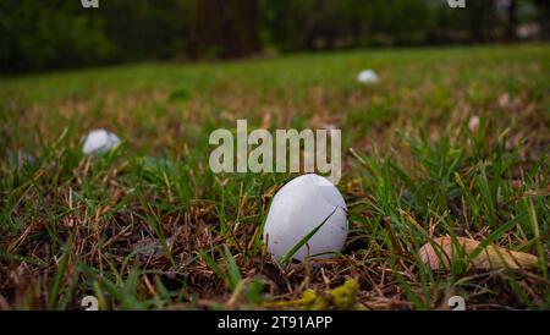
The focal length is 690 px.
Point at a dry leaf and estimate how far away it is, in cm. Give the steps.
Position in the image: (479, 261)
Opposite edges: (419, 251), (537, 261)
Size in the image = √((537 − 419)² + (261 − 251)²) = 118 px
Physical size ≈ 6.6 cm
Depth = focal length × physical size / size in the image = 690 × 6.6 / 118 = 38.6 cm
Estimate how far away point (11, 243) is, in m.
0.43
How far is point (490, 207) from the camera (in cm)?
44.0
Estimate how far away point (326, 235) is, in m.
0.41
